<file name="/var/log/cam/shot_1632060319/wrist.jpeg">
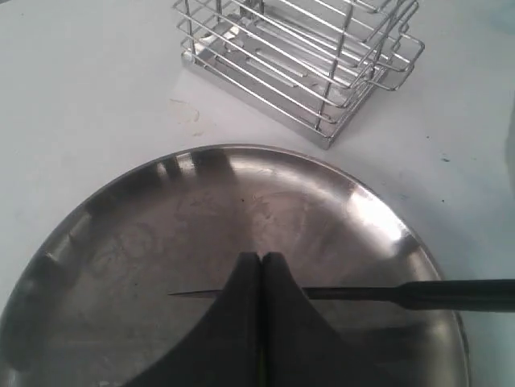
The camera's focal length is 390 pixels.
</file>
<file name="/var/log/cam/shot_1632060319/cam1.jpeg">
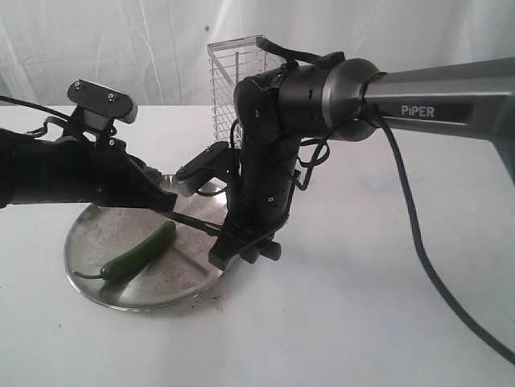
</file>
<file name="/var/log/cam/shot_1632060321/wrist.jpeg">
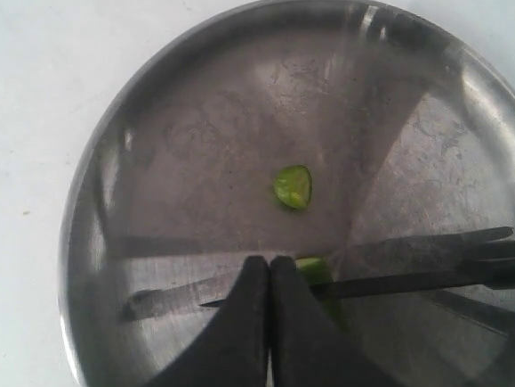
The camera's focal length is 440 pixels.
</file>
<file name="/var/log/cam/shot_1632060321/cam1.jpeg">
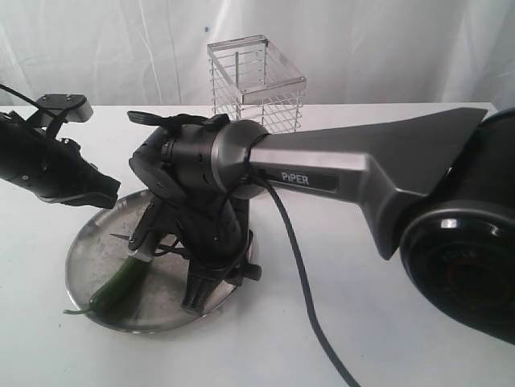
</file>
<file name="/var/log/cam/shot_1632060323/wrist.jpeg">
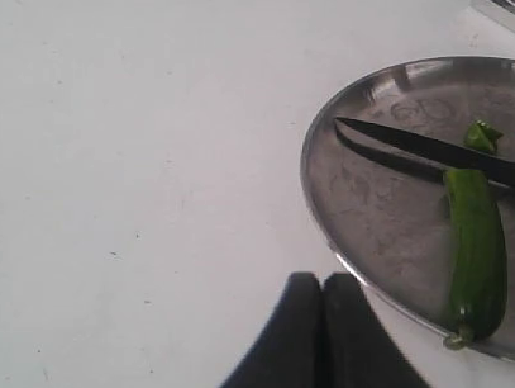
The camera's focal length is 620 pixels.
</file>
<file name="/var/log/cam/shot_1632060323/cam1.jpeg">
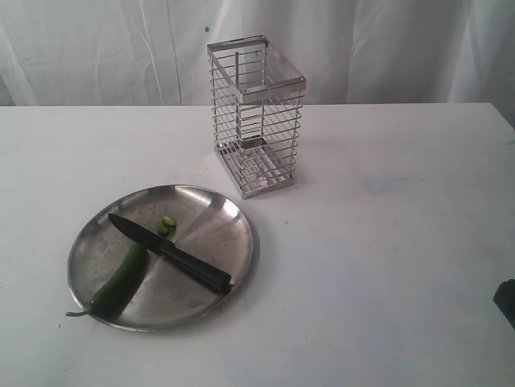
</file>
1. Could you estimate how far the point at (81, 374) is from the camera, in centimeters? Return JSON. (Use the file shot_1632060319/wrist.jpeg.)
{"estimate_cm": 22.3}
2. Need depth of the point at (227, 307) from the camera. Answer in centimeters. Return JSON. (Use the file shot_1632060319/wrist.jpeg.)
{"estimate_cm": 8.5}
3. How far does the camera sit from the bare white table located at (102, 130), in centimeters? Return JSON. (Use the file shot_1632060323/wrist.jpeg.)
{"estimate_cm": 40.7}
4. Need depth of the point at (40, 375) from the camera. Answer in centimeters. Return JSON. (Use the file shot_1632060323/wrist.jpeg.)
{"estimate_cm": 27.7}
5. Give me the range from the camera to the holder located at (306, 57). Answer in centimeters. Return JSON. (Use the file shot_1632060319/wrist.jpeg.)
{"estimate_cm": 36.9}
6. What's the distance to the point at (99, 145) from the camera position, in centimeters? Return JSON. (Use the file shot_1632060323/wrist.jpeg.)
{"estimate_cm": 39.4}
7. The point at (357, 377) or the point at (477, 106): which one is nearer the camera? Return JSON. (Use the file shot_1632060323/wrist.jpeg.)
{"estimate": "point at (357, 377)"}
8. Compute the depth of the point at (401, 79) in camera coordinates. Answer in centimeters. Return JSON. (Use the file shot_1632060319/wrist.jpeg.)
{"estimate_cm": 35.0}
